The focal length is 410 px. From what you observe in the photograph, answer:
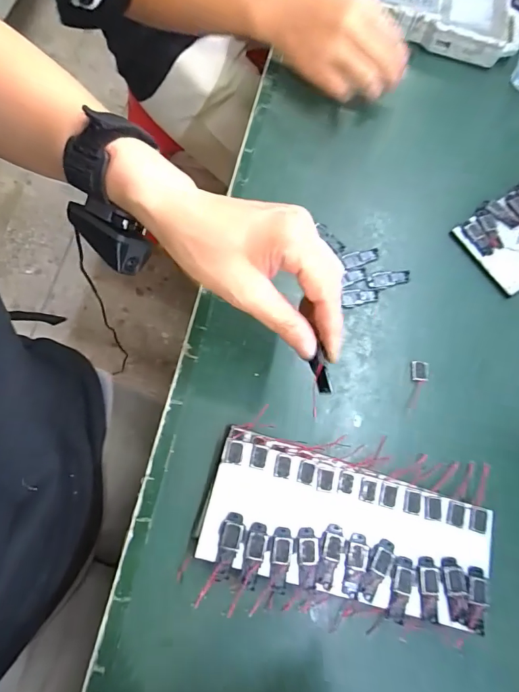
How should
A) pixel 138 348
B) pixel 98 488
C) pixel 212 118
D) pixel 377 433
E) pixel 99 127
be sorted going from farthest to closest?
pixel 138 348
pixel 212 118
pixel 98 488
pixel 377 433
pixel 99 127

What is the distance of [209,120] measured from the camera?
642 millimetres

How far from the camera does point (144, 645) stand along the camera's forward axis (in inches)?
10.50

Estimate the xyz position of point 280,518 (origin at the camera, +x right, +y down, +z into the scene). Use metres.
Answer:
(0.014, 0.120, 0.282)

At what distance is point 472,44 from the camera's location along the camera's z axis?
1.424ft

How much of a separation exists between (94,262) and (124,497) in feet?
2.756

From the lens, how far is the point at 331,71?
1.237 ft

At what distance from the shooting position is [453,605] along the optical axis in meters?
0.275

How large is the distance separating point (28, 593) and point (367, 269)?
1.322ft

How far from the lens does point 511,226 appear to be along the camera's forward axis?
0.386 m

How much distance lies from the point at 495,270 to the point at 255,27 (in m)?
0.327

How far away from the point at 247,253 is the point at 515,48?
465mm

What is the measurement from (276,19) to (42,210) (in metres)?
0.993

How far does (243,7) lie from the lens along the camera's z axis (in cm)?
38.6

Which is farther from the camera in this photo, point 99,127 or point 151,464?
point 151,464

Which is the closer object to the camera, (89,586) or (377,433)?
(377,433)

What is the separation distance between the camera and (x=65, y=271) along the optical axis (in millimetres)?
1091

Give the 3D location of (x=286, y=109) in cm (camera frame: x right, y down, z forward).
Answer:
(2.7, -23.8, 40.8)

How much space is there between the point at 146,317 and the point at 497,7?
0.899 m

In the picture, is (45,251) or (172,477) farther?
(45,251)

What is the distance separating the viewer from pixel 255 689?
265 millimetres

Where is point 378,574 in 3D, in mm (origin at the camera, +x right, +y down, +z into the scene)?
(80, 155, 275)

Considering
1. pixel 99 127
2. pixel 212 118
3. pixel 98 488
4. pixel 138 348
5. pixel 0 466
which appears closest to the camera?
pixel 99 127
